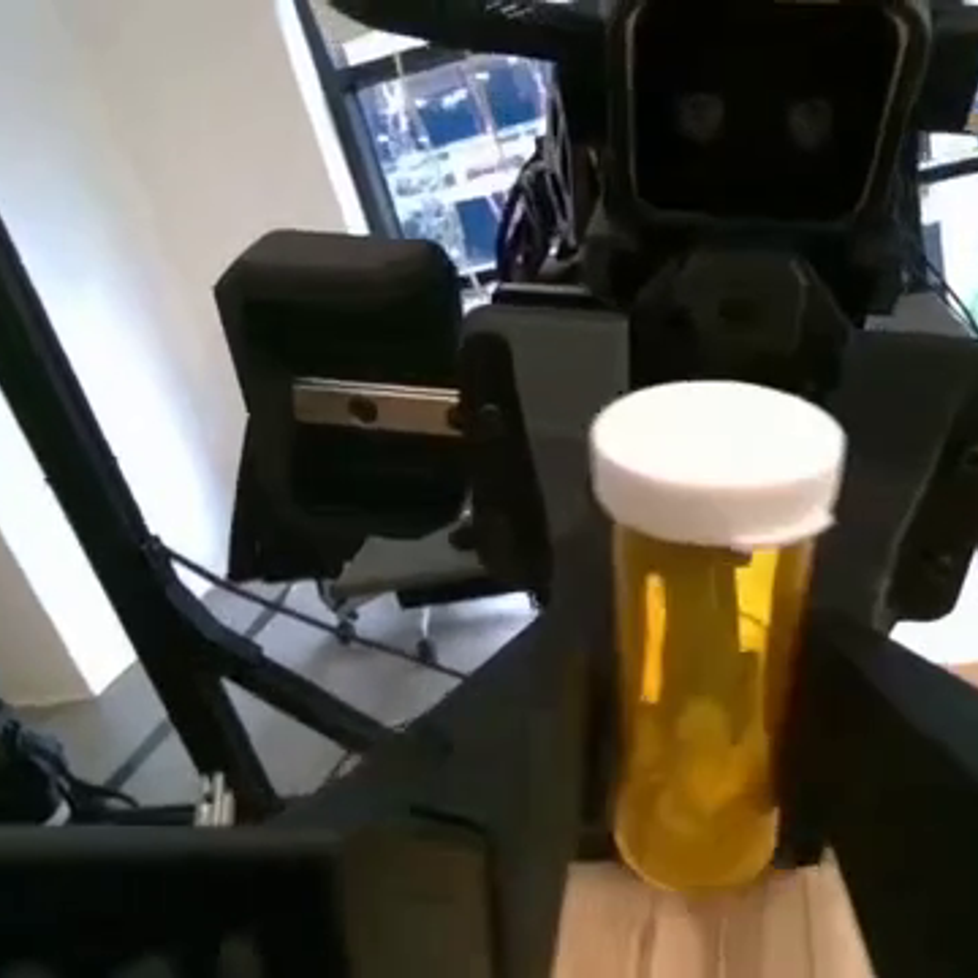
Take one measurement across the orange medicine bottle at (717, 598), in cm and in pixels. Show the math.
Physical size ~ 5.8 cm
Edge pixels: (717, 381), (717, 886)
Size in pixels = 886 - 381 = 505 px
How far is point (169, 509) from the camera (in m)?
3.153
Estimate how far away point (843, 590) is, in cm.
12.3
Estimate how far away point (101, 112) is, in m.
3.088
